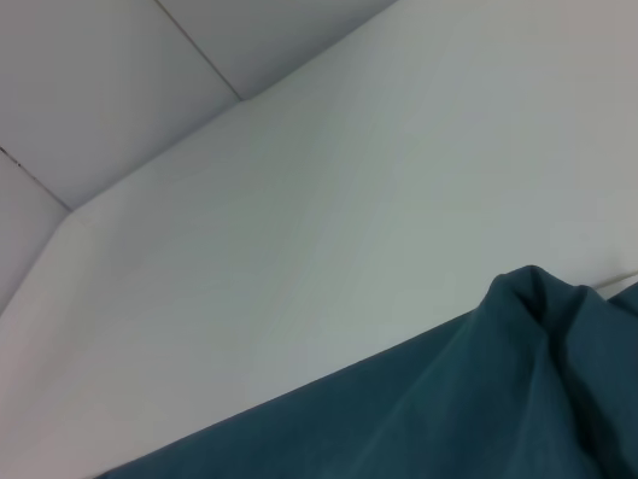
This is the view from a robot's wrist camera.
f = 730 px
[request] What distance separates pixel column 4, row 121 from the camera? Answer in a sentence.
[reply] The distance from the camera to pixel column 4, row 121 comes out to 1133 millimeters.
[request] Of pixel column 281, row 478 and pixel column 530, row 57, which one is farther from the camera? Answer in a sentence.
[reply] Out of pixel column 530, row 57 and pixel column 281, row 478, the one further from the camera is pixel column 530, row 57.
[request] From the camera, how far is pixel column 62, row 226? Answer in a sentence.
[reply] The distance from the camera to pixel column 62, row 226 comes out to 1216 millimeters.
[request] Judging from the image, how far is pixel column 530, row 57 from pixel column 62, row 226? Answer in a sentence.
[reply] As the crow flies, pixel column 530, row 57 to pixel column 62, row 226 is 881 millimeters.
[request] distance from camera to pixel column 94, row 193? Answer in a sentence.
[reply] Relative to the camera, pixel column 94, row 193 sits at a depth of 1198 millimeters.
[request] Tell me if pixel column 394, row 186 is beyond 1000 millimeters from the camera.
[reply] nope
[request] Tell me the distance from the camera to pixel column 369, row 65. Answer in a sentence.
[reply] Pixel column 369, row 65 is at a depth of 791 millimeters.
